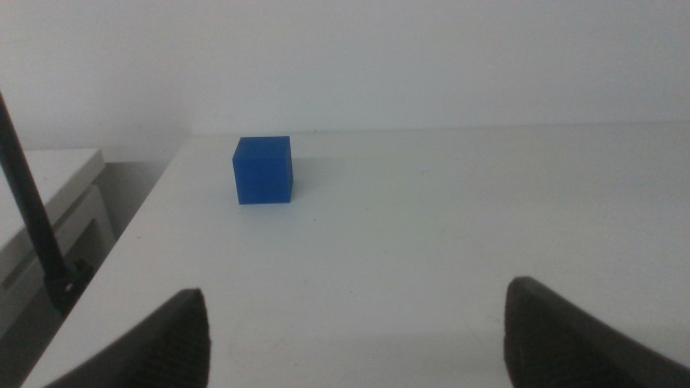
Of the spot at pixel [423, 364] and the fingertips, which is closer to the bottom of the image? The spot at pixel [423, 364] is closer to the bottom edge than the fingertips.
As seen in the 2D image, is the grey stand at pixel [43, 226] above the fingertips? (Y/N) Y.
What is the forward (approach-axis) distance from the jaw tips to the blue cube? It's 349 millimetres.
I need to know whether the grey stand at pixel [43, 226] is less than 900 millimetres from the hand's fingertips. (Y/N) Y
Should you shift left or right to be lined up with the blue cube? Confirmed: left.
